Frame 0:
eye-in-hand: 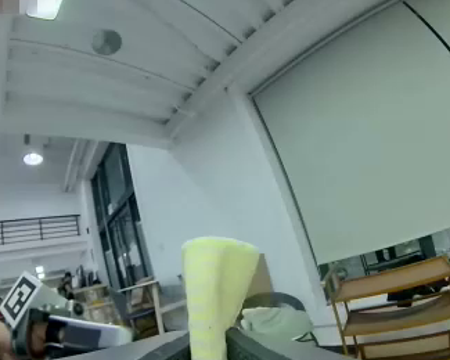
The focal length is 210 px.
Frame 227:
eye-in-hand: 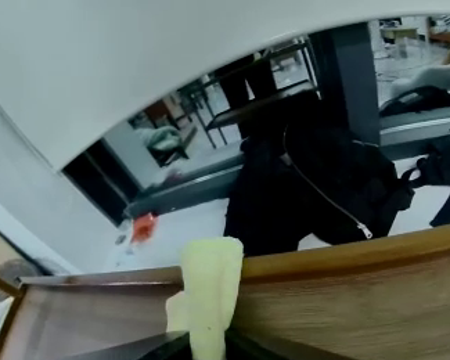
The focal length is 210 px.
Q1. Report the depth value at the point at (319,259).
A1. ~0.09 meters.

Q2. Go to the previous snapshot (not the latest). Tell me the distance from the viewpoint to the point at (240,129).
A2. ~2.01 meters.

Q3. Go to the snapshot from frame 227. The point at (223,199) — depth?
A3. ~0.68 meters.

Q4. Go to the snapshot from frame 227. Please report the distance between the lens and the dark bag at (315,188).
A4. ~0.43 meters.

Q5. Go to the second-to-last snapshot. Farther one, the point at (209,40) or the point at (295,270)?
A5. The point at (209,40).

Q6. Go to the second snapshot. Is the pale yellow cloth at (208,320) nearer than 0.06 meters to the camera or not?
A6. No.

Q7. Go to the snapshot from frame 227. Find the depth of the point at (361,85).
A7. ~0.39 meters.

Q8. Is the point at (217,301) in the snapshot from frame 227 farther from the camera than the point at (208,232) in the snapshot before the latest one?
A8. No.

